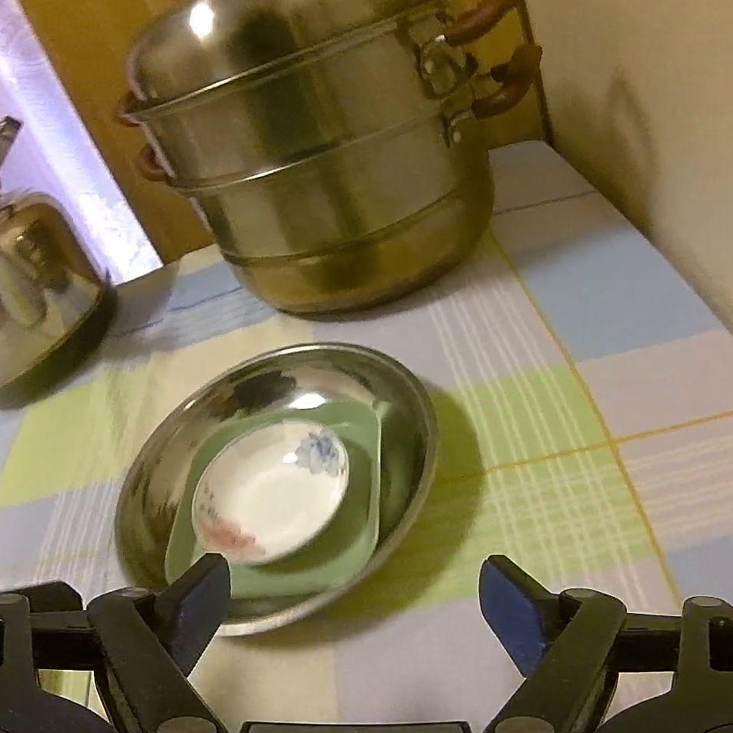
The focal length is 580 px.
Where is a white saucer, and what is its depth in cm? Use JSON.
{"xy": [268, 494], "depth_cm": 35.9}
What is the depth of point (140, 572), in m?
0.318
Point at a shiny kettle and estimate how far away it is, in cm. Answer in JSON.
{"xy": [8, 292], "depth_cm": 45.7}
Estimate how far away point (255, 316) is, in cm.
51.5
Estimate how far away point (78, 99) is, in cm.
51.2
